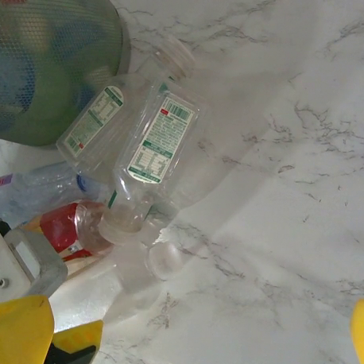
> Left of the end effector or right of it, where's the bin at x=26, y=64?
With respect to the fingers, the bin at x=26, y=64 is located on the left.
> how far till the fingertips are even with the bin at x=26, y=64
Along the gripper's pointing direction, the bin at x=26, y=64 lies ahead of the fingertips by 22 centimeters.
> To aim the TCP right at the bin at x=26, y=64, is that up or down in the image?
Going by the hand-eye camera, the hand must shift toward the bin at x=26, y=64 up.
